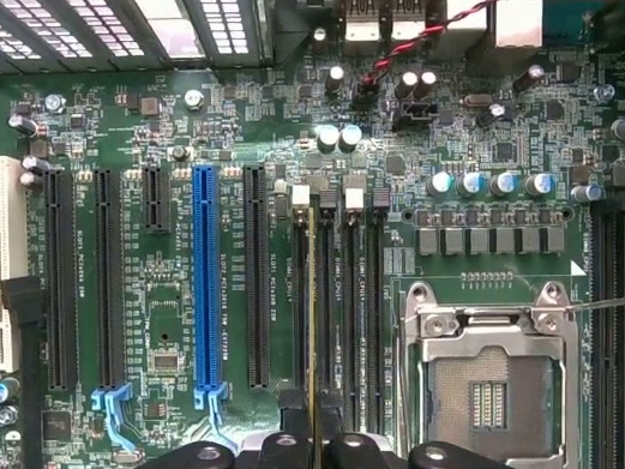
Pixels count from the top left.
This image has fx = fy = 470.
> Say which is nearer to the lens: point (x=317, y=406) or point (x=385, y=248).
Point (x=317, y=406).
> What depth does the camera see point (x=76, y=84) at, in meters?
0.197 meters.
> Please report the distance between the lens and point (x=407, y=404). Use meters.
0.194 meters.
